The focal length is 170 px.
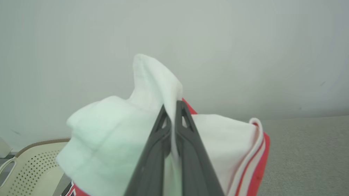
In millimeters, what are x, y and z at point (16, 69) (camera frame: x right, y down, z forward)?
(-374, -69, 371)

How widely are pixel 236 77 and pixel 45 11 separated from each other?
1.447 feet

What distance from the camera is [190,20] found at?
1.132ft

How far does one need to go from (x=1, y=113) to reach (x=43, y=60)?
0.784 feet

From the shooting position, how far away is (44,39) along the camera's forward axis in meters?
0.341

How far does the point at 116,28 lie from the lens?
0.342 meters

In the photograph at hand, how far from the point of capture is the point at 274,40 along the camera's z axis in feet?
1.240

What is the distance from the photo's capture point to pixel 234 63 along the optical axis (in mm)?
406

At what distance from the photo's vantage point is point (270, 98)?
0.469 metres

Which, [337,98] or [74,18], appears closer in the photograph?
[74,18]

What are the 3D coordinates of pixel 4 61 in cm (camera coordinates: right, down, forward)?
(-39.1, -8.5, 35.8)

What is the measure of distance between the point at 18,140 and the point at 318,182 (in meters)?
0.756

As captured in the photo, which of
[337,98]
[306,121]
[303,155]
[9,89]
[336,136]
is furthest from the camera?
[337,98]

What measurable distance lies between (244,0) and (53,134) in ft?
2.036

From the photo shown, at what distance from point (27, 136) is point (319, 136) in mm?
752

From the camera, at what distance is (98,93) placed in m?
0.427

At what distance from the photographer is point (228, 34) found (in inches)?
14.41

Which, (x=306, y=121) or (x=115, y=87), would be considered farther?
(x=115, y=87)

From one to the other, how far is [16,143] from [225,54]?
2.270 feet

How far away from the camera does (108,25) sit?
337 millimetres

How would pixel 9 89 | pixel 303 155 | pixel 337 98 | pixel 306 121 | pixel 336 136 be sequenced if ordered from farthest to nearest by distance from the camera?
1. pixel 337 98
2. pixel 9 89
3. pixel 306 121
4. pixel 336 136
5. pixel 303 155

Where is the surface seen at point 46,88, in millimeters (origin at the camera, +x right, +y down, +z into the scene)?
(-323, -23, 406)

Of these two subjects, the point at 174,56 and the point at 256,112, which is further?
the point at 256,112
